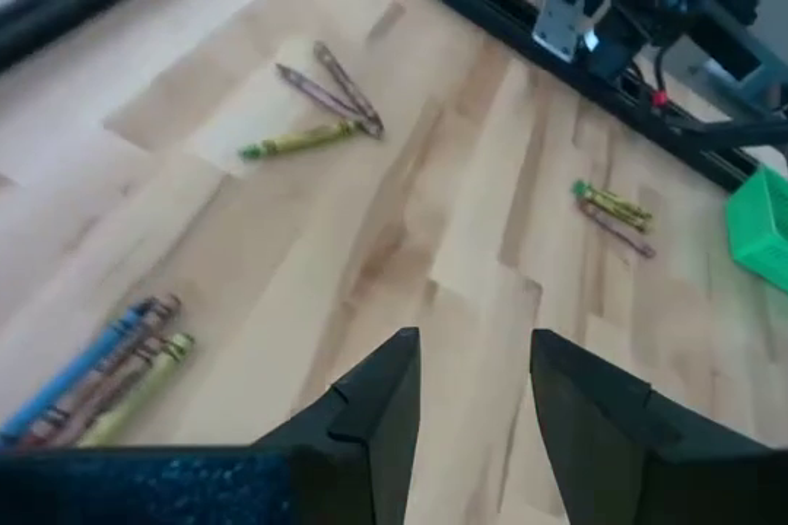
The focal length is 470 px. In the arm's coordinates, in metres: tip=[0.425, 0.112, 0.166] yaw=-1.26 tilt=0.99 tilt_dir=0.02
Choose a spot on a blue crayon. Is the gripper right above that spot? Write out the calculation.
Blue crayon: at (3, 438)
Going straight down, the gripper lands at: (321, 473)
Gap right in the image ≈ -0.132 m
Gap up in the image ≈ 0.002 m
Image right, in the arm's axes = (cos(yaw), sin(yaw)) = (cos(-1.26), sin(-1.26)) = (0.306, -0.952)
Image up, in the arm's axes = (-sin(yaw), cos(yaw)) = (0.952, 0.306)
Move = gap right × image right + gap up × image up = -0.132 × (0.306, -0.952) + 0.002 × (0.952, 0.306) = (-0.038, 0.126) m
New position = tip + move = (0.425, 0.112) + (-0.038, 0.126) = (0.387, 0.238) m
Length of the move = √((-0.038)² + 0.126²) = 0.132 m
Lined up (within 0.02 m)? 0.132 ≥ 0.02, so no
